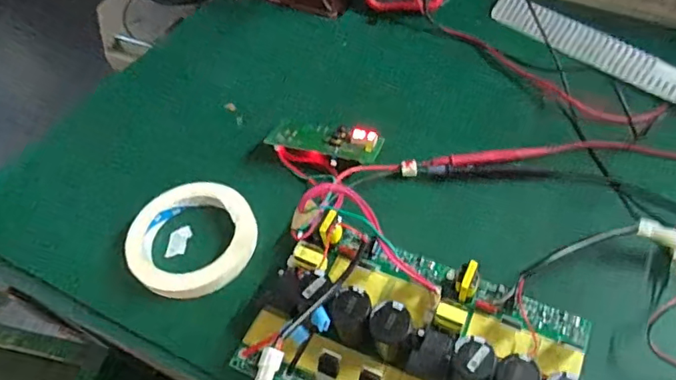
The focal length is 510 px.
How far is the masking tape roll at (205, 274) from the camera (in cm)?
44.0
